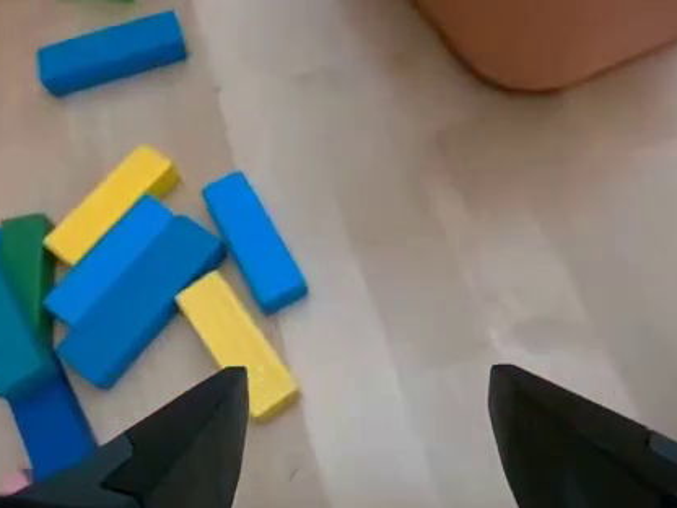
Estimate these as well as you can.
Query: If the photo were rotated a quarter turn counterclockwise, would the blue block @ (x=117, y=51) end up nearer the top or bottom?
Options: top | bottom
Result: bottom
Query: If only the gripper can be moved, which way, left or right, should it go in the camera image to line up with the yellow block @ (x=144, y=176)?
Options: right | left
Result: left
